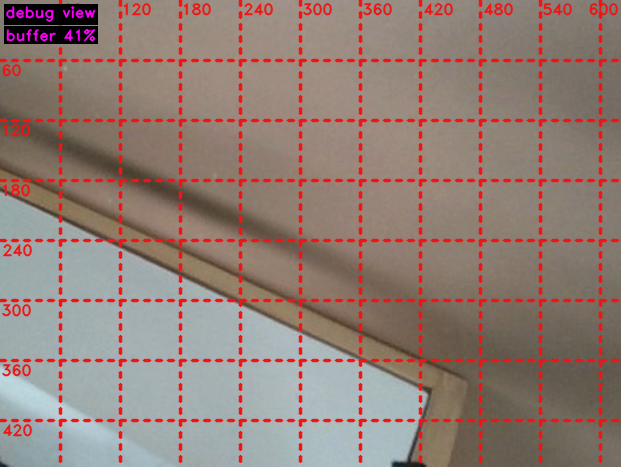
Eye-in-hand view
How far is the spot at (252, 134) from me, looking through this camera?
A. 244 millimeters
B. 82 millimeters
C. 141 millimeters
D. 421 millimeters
A

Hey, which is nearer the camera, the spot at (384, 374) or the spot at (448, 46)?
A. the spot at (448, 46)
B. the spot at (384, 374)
A

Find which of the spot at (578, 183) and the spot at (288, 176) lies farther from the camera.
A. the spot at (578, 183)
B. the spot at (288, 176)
B

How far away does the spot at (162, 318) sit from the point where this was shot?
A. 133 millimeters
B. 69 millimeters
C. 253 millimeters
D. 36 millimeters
C

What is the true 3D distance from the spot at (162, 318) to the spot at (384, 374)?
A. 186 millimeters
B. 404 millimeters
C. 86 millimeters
C

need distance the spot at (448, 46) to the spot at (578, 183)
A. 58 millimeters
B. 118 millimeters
A

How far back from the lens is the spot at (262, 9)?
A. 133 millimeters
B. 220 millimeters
B

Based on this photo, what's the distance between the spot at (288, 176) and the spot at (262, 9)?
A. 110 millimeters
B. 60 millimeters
B

